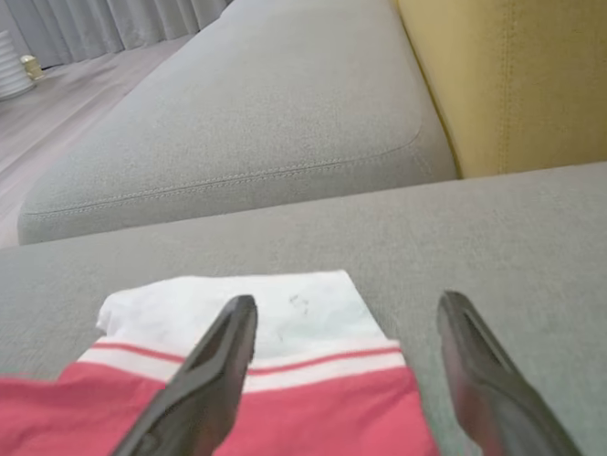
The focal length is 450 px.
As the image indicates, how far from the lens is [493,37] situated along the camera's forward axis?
1.307 feet

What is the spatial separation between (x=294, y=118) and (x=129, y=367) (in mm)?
410

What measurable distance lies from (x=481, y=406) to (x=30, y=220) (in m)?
0.63

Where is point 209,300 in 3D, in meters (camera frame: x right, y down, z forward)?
(-0.049, 0.038, 0.240)

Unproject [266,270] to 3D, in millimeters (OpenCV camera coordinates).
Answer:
(-23, 27, 283)

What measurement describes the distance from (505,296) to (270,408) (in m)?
0.13

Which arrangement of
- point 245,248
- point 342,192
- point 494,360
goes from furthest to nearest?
point 342,192 → point 245,248 → point 494,360

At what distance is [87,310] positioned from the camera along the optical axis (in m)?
0.29

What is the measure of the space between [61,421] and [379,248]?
0.19m

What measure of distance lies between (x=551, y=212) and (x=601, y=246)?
4.5cm

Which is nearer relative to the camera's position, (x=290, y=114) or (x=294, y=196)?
(x=294, y=196)

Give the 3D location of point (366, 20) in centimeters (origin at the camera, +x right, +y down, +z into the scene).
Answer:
(13.1, -42.3, 95.4)

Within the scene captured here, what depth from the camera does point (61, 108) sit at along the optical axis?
2618mm

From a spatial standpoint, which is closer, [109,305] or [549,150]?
[109,305]

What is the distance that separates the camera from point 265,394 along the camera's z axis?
0.641 ft

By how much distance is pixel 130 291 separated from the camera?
26.1cm

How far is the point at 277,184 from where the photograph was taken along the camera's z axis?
0.52m

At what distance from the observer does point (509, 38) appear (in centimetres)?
38.4

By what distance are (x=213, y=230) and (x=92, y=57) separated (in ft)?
13.35

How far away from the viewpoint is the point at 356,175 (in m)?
0.50

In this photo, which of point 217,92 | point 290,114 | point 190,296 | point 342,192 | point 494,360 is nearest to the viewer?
point 494,360

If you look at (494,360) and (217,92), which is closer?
(494,360)

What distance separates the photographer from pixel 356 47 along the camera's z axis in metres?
0.77
